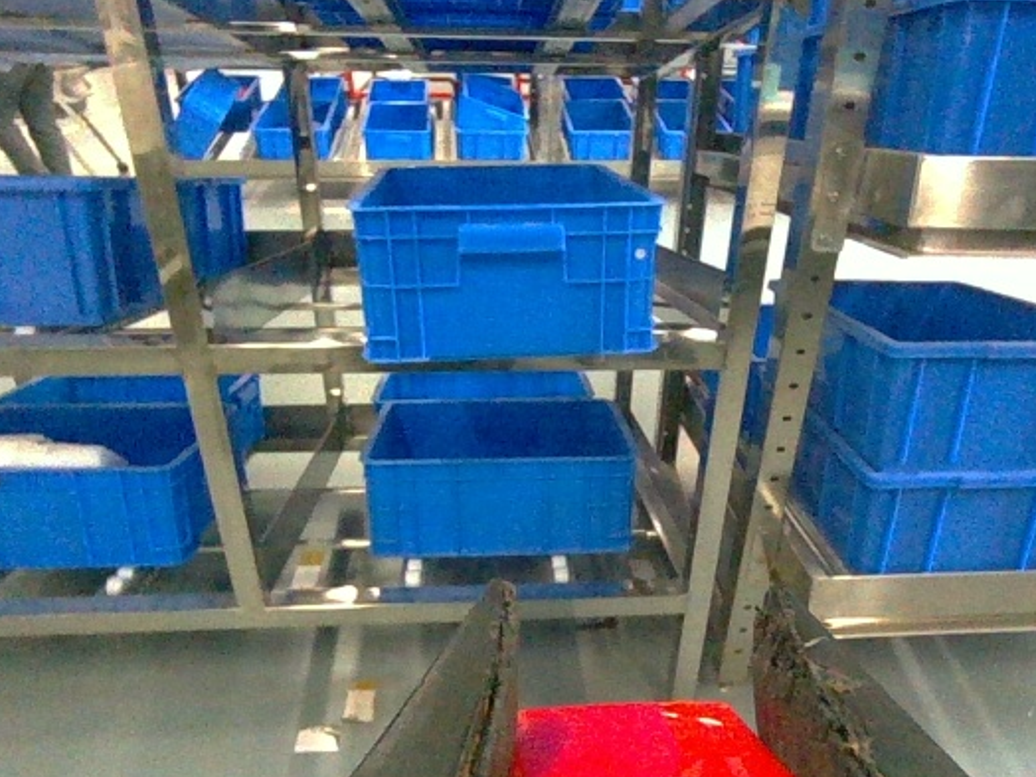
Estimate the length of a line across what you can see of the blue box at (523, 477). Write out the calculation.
Physical size ~ 39.8 cm
Endpoints: (366, 480), (633, 476)
Size in pixels = sqrt((633 - 366)**2 + (480 - 476)**2) = 267 px
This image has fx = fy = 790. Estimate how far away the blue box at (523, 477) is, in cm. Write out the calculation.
Depth = focal length * physical size / size in pixels = 790 * 39.8 / 267 = 117.8 cm
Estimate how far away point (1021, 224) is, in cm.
80.2
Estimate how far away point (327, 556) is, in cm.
160.9
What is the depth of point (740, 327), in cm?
94.8
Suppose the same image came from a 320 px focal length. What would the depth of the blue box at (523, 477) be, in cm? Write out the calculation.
Depth = focal length * physical size / size in pixels = 320 * 39.8 / 267 = 47.7 cm
